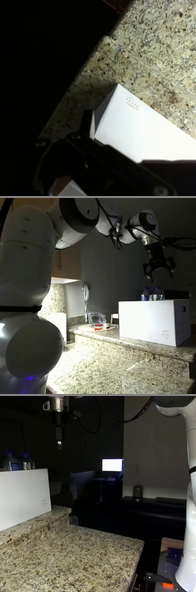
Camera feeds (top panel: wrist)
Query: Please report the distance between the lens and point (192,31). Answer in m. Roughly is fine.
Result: roughly 0.54 meters
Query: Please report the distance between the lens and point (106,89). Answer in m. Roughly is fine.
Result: roughly 0.55 meters
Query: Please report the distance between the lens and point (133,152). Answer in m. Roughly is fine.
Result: roughly 0.32 meters
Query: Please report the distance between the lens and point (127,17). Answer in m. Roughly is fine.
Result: roughly 0.57 meters
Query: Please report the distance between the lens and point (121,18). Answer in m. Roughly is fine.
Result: roughly 0.58 meters
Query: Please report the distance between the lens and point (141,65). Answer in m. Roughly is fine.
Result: roughly 0.50 meters
